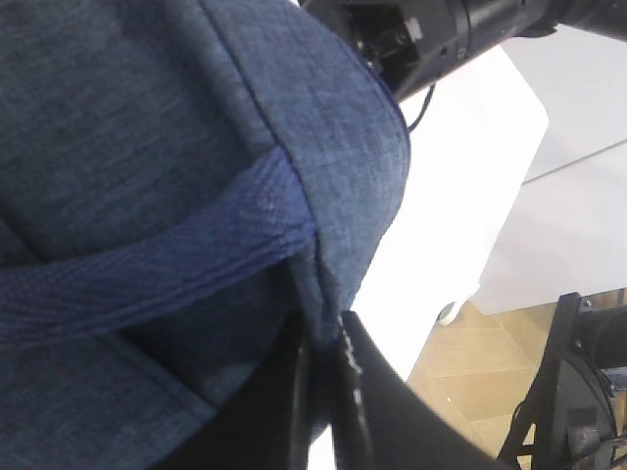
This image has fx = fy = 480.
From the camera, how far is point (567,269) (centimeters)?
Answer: 131.0 centimeters.
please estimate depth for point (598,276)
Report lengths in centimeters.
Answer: 127.3 centimeters.
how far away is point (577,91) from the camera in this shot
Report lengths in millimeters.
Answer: 927 millimeters.
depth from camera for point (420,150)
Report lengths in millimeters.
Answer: 501 millimeters.
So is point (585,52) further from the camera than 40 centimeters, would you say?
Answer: Yes.
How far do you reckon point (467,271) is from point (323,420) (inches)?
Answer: 16.1 inches.
